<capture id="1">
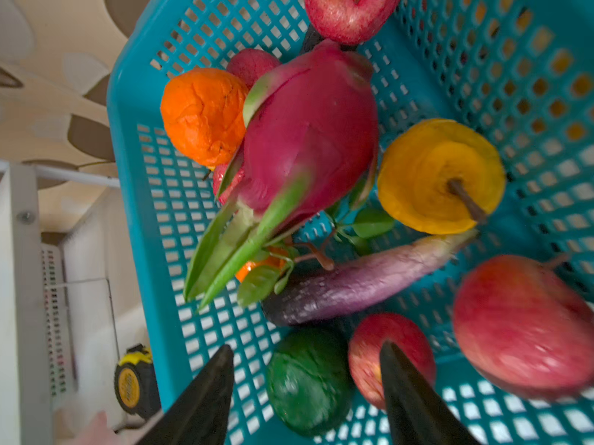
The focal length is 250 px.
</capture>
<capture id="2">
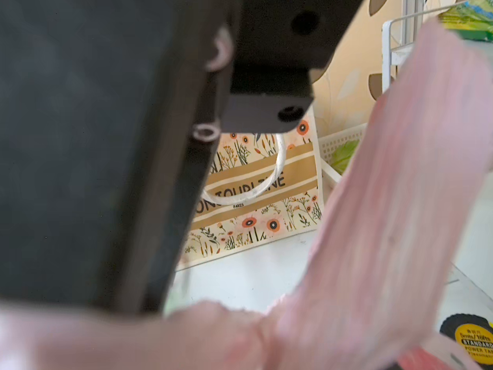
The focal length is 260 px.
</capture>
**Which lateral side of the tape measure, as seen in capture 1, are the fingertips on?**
right

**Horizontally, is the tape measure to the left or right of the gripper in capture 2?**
right

